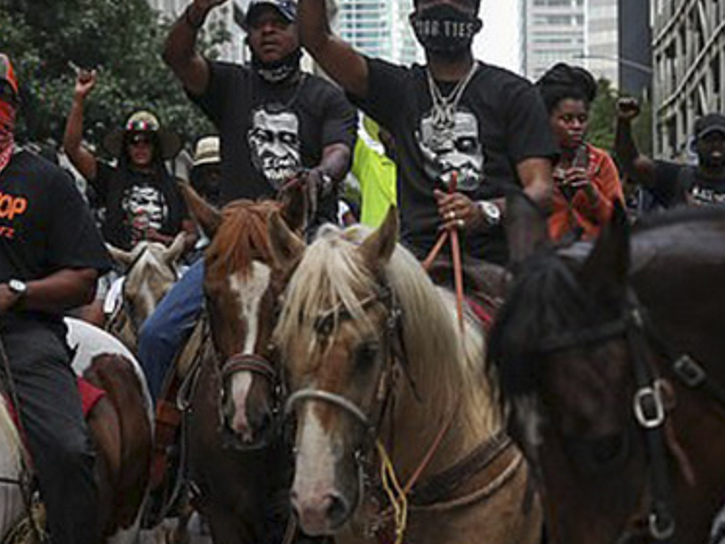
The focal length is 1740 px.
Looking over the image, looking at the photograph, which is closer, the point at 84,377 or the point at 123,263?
the point at 84,377

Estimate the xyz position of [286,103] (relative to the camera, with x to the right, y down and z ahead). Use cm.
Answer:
(-33, -74, 770)

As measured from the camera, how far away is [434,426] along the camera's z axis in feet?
18.2

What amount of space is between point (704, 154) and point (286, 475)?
607cm

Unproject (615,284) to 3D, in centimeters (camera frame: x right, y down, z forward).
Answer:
(43, 2, 291)

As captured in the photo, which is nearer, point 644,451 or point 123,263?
point 644,451

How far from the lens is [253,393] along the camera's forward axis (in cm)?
540

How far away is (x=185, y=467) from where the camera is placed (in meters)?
7.12

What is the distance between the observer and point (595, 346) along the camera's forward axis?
9.41 ft

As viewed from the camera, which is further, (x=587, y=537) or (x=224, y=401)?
(x=224, y=401)

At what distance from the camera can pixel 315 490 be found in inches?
193

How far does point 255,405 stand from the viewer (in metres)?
5.38

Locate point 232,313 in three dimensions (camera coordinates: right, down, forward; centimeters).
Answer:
(-41, 13, 559)

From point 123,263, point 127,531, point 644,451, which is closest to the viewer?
point 644,451

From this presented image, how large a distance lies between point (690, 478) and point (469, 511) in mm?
2633

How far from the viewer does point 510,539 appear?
5.52m

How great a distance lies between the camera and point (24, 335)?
20.0ft

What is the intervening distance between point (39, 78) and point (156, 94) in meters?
3.71

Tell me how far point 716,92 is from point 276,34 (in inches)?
2315

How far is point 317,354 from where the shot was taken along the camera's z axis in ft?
16.9

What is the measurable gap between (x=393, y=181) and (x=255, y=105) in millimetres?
711

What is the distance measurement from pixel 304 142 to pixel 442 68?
1.22 meters

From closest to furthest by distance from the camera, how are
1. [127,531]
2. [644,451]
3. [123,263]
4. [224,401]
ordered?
[644,451]
[224,401]
[127,531]
[123,263]
